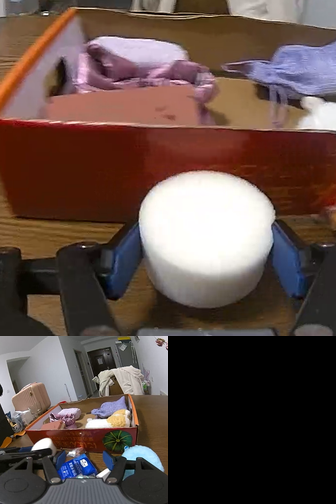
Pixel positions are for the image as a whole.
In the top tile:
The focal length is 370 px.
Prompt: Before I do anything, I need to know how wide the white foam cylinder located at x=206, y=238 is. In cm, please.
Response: 5.1 cm

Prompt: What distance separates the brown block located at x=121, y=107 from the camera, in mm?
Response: 226 mm

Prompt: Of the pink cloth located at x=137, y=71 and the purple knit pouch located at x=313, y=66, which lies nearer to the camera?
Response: The pink cloth

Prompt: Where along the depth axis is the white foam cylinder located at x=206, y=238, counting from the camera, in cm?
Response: 13.5 cm

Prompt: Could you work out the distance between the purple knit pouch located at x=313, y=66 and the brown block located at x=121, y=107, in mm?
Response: 205 mm

